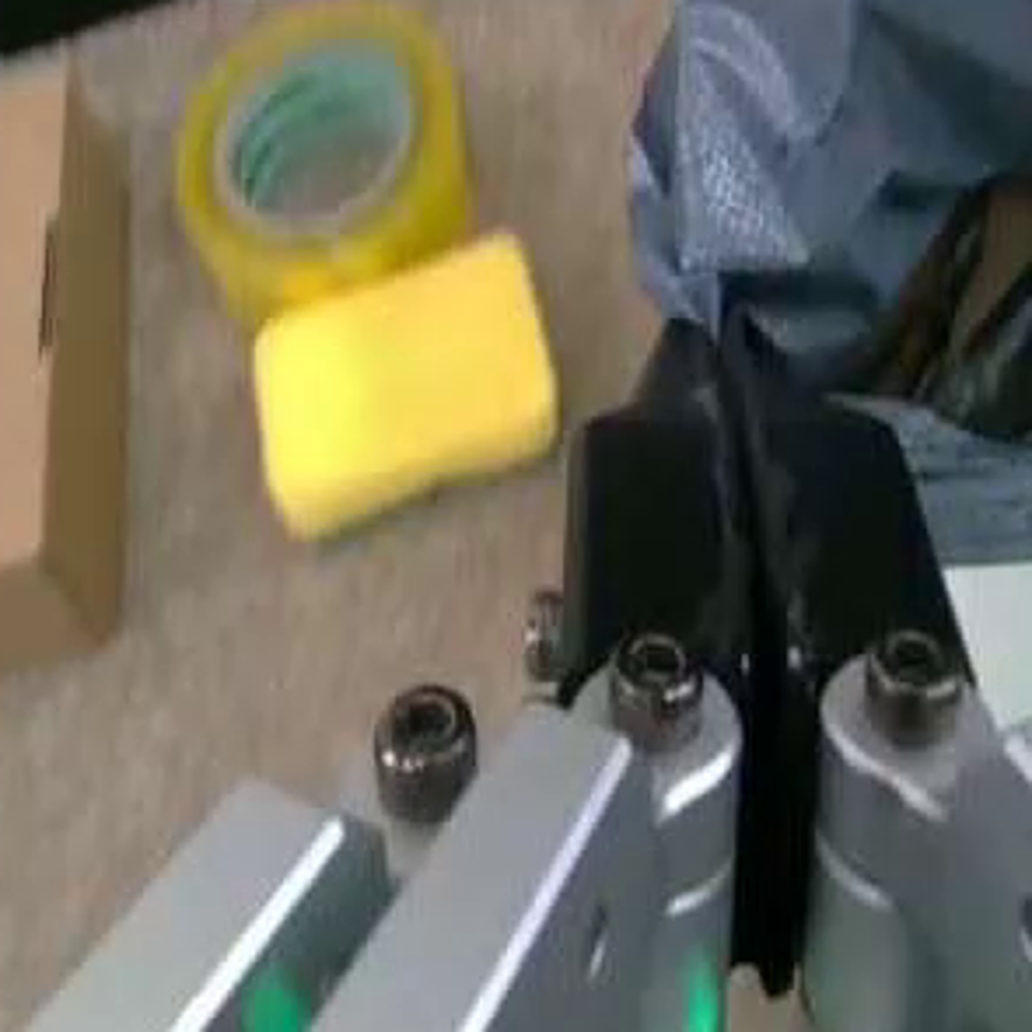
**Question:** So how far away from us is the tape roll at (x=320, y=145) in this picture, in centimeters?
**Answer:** approximately 51.0 cm

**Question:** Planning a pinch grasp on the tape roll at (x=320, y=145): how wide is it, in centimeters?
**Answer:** approximately 12.0 cm

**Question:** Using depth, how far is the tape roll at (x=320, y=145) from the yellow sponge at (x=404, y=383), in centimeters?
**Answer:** approximately 12.1 cm

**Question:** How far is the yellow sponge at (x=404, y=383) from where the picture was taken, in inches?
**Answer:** approximately 17.2 in

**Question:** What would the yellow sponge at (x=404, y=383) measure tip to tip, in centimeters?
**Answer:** approximately 10.9 cm

